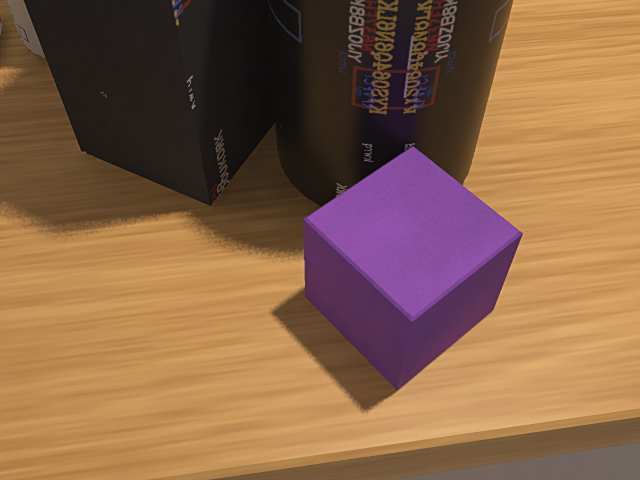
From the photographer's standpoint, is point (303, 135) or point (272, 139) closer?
point (303, 135)

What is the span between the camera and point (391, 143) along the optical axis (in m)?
0.23

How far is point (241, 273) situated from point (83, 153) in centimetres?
8.7

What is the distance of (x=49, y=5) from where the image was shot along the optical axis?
0.23m

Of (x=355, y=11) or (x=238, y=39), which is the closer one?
(x=355, y=11)

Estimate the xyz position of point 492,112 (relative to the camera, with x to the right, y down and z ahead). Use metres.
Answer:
(0.072, -0.053, 0.302)

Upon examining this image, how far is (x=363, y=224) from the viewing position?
0.21 m

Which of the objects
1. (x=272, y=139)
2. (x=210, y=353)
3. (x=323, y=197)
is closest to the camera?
(x=210, y=353)

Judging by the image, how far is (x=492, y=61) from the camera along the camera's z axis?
22.4 cm

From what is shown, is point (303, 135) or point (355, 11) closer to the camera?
point (355, 11)

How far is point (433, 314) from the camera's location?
0.20m

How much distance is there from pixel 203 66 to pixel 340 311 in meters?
0.09

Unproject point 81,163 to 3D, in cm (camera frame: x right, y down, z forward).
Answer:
(-9.3, -3.0, 28.5)

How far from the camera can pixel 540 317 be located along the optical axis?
0.24m

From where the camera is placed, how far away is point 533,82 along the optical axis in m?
0.31

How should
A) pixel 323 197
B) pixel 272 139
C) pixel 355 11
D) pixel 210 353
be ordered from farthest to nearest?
pixel 272 139, pixel 323 197, pixel 210 353, pixel 355 11

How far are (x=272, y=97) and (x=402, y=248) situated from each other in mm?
107

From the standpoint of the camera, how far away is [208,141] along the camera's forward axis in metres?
0.25

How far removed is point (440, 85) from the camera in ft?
0.70

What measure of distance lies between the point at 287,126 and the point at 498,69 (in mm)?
118

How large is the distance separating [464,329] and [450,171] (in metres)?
0.06

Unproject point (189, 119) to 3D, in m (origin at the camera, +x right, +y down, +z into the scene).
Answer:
(-0.042, -0.039, 0.236)

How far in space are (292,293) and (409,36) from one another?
0.10m
